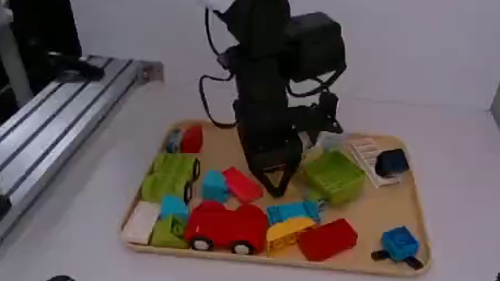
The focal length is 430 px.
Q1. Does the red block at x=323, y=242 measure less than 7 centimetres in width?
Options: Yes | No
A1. Yes

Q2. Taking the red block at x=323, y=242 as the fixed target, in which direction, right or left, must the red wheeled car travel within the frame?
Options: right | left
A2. right

